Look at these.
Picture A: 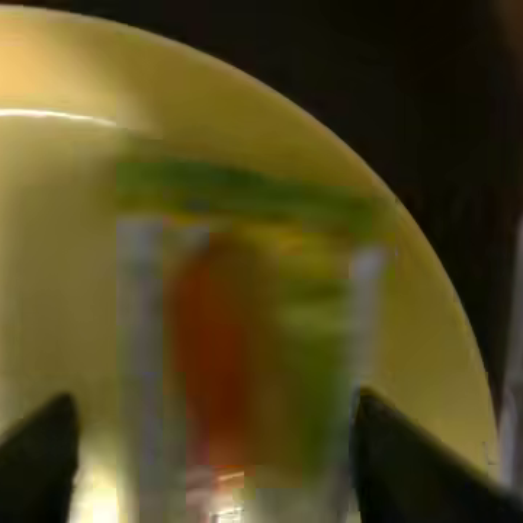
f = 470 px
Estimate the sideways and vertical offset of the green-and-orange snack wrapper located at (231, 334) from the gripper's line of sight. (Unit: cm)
Right by 0.6 cm and up by 1.6 cm.
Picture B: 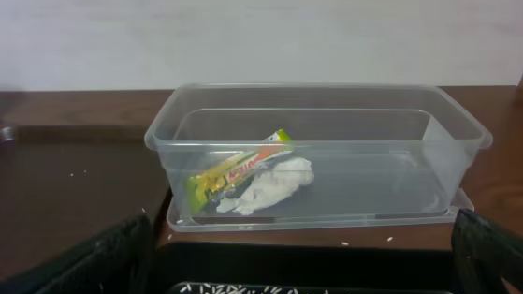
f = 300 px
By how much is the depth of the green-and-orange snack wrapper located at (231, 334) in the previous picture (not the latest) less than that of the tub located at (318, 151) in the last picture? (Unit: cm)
17.2 cm.
